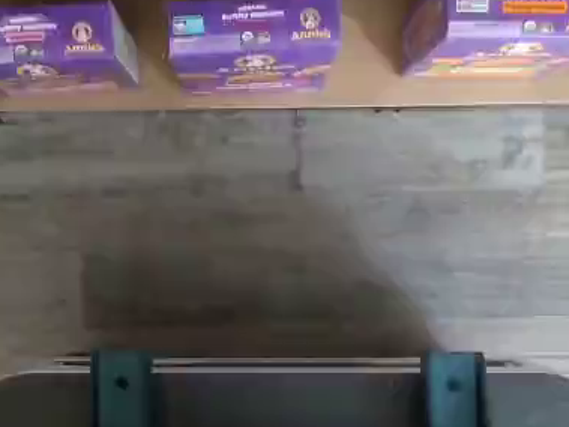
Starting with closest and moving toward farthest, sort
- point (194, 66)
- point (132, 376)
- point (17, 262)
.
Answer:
point (132, 376) < point (194, 66) < point (17, 262)

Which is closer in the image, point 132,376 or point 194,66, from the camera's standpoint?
point 132,376

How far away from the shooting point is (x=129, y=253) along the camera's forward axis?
0.995 metres

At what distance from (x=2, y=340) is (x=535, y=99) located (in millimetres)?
625

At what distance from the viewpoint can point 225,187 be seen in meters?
1.000

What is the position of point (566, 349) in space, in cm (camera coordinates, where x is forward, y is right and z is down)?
(100.9, 30.5, 14.8)

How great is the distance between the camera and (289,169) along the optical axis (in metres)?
1.003

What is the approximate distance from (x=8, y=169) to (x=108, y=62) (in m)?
0.302

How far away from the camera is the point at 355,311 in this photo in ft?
3.287

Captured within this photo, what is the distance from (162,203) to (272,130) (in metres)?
0.146

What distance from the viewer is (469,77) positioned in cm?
93.0

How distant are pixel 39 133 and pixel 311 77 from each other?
0.333 metres

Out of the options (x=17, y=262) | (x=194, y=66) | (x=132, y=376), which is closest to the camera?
(x=132, y=376)

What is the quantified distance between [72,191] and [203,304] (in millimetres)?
192

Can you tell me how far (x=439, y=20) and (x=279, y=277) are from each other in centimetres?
35.6

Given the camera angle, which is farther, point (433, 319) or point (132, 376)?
point (433, 319)

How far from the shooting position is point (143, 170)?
3.272 ft

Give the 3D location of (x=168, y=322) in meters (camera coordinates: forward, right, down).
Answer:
(0.995, -0.128, 0.121)

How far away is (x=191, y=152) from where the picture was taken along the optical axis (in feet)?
3.280

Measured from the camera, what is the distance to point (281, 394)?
669 mm

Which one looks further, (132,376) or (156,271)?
(156,271)

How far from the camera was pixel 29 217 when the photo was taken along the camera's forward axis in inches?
39.04

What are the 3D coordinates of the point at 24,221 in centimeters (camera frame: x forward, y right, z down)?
(99.1, -28.9, 0.9)
